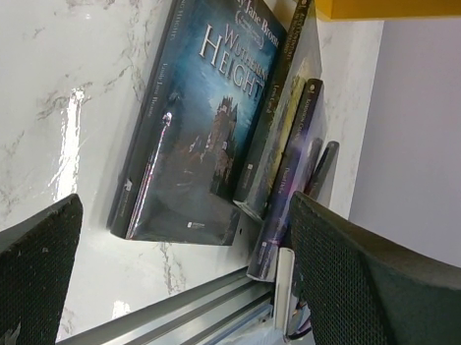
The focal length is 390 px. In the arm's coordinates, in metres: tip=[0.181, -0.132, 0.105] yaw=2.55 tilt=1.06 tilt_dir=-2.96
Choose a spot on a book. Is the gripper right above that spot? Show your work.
Book: pixel (224, 36)
Spot straight below the gripper: (38, 158)
Gap right in the picture ≈ 0.148 m
Gap up in the picture ≈ 0.070 m
Picture right, in the arm's axes = (cos(yaw), sin(yaw)) = (cos(2.55), sin(2.55)) = (-0.830, 0.558)
Picture up, in the arm's axes = (-sin(yaw), cos(yaw)) = (-0.558, -0.830)
Move = gap right × picture right + gap up × picture up = 0.148 × (-0.830, 0.558) + 0.070 × (-0.558, -0.830) = (-0.162, 0.024) m
New position = tip + move = (0.181, -0.132) + (-0.162, 0.024) = (0.019, -0.108) m
Length of the move = √((-0.162)² + 0.024²) = 0.164 m
Lined up (within 0.02 m)? 0.164 ≥ 0.02, so no
